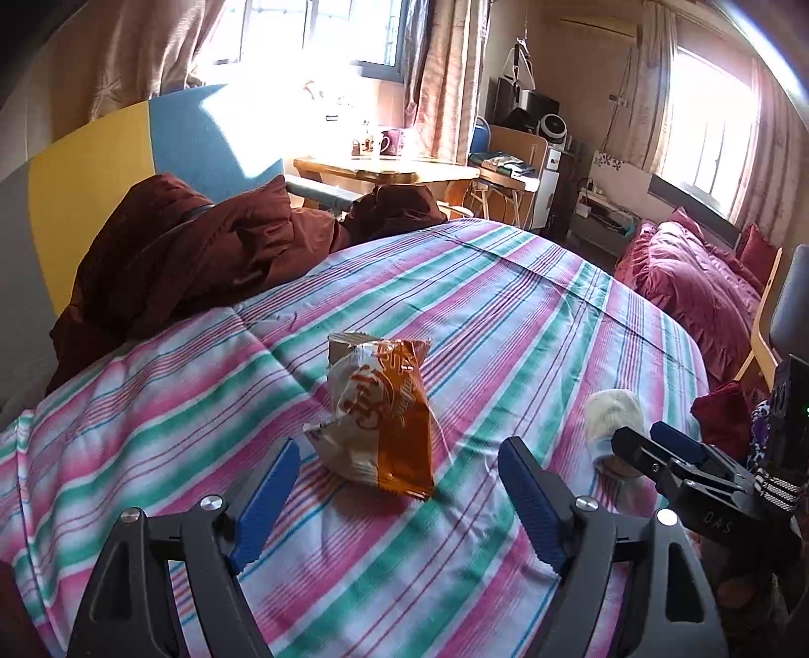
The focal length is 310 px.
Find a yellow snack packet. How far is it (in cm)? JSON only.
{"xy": [374, 439], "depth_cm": 18.6}
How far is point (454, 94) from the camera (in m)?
1.089
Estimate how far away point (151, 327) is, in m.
0.247
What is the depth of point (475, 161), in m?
1.399
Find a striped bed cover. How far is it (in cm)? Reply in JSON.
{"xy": [360, 570], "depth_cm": 14.2}
